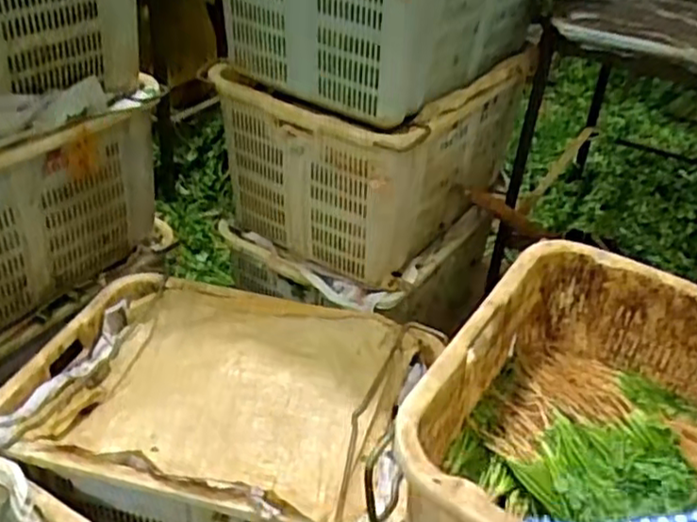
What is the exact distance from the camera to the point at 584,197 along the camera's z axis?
7.947 ft

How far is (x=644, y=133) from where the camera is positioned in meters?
2.685

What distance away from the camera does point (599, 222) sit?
2232mm

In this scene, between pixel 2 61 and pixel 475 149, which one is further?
pixel 475 149

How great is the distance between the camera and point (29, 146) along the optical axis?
114.4 centimetres

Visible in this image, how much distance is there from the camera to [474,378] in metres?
0.856

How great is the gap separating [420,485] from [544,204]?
1.823 m

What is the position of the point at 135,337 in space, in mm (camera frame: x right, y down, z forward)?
(-405, 146, 1336)

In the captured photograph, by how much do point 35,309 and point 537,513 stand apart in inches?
37.70

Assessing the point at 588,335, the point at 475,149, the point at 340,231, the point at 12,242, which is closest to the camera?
the point at 588,335

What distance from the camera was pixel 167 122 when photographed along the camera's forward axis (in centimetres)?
208.4

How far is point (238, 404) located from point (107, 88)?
61.3 cm

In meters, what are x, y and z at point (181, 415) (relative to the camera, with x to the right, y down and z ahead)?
(-0.271, 0.253, 1.141)

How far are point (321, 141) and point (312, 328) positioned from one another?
34.5 cm

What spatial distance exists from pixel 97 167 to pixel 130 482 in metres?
0.580

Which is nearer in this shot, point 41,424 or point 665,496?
point 665,496

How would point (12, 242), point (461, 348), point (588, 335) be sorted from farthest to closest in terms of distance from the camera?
point (12, 242)
point (588, 335)
point (461, 348)

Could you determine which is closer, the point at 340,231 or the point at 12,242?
the point at 12,242

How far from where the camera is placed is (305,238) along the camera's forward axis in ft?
4.671

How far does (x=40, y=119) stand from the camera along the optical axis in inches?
45.07

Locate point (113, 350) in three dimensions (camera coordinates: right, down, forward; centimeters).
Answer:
(-42.9, 16.5, 128.9)

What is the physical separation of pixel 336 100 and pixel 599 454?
729 mm

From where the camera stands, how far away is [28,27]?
1094 mm
